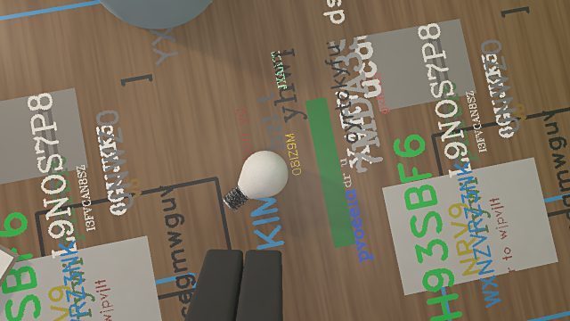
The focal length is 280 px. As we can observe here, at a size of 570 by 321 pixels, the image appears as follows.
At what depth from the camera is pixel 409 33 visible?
0.216 m

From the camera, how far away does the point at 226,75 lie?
21.0cm

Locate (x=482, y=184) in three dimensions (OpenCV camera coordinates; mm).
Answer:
(150, 18, 212)

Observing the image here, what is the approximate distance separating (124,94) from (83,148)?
4.9cm

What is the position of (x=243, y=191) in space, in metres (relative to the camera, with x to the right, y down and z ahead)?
(-0.027, 0.020, 0.183)

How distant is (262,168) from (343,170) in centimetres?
6.7

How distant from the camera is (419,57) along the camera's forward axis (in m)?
0.215

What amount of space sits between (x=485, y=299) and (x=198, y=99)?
0.261m

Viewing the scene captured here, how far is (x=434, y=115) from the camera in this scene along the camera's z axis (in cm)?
21.3

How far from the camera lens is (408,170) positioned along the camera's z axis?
0.691 ft

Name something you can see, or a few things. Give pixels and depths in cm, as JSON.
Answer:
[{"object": "bulb", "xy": [258, 179], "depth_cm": 17.6}]

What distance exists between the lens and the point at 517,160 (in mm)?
214

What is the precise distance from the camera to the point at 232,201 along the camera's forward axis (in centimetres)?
18.5

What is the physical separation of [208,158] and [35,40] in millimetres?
155

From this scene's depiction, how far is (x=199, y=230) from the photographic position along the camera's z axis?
20.4 cm
